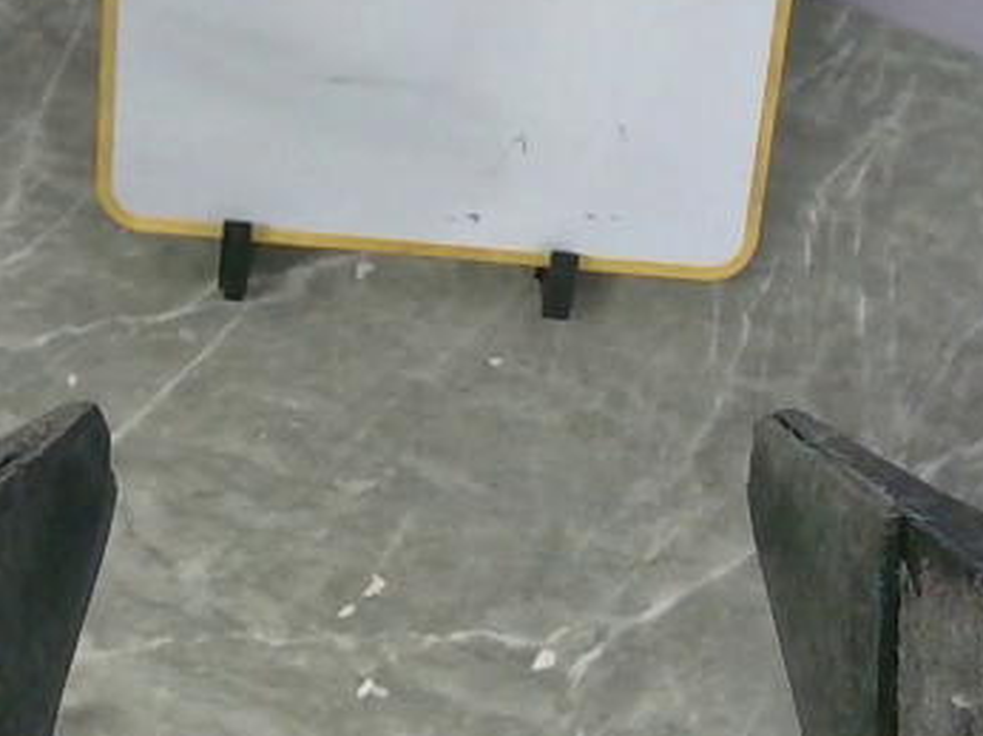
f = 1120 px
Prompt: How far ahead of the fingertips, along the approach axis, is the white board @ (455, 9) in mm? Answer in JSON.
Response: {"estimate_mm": 324}

